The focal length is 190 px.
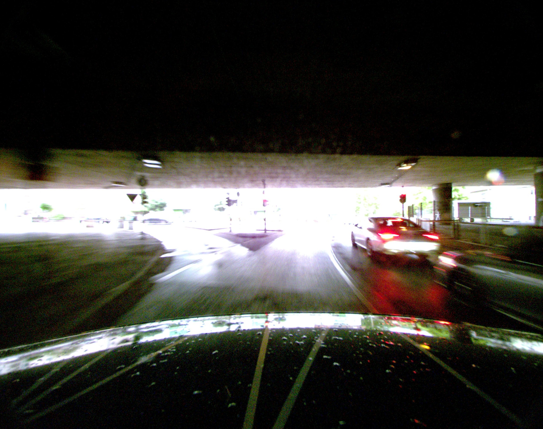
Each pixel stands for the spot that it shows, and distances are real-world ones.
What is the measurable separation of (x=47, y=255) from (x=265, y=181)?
1238 cm

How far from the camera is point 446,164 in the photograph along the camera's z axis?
11.9 m

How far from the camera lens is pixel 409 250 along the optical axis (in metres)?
5.45

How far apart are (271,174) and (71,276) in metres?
10.4

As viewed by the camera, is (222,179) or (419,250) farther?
(222,179)

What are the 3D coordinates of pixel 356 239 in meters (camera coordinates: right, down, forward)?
(3.74, 1.00, 8.54)

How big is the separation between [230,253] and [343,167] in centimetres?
844

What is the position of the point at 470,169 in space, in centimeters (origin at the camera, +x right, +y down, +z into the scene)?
(1417, -337, 1368)

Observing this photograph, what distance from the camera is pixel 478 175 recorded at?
640 inches

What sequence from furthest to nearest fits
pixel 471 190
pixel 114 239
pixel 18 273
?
pixel 471 190, pixel 114 239, pixel 18 273

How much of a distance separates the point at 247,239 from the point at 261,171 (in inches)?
176

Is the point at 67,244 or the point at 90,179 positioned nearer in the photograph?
the point at 67,244

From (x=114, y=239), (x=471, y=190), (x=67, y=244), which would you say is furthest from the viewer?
(x=471, y=190)

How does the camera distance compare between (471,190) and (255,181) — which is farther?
(471,190)

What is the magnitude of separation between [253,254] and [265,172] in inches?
241

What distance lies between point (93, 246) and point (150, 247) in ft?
10.4

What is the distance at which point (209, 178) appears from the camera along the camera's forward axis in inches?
551

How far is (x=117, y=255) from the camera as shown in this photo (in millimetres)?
7553

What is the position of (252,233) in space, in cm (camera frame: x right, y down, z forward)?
(-164, 140, 1567)

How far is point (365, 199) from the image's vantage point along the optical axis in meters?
65.5

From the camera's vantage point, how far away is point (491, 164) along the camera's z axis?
1228 cm

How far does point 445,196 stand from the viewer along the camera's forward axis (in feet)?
64.7

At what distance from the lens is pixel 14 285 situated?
4379 millimetres
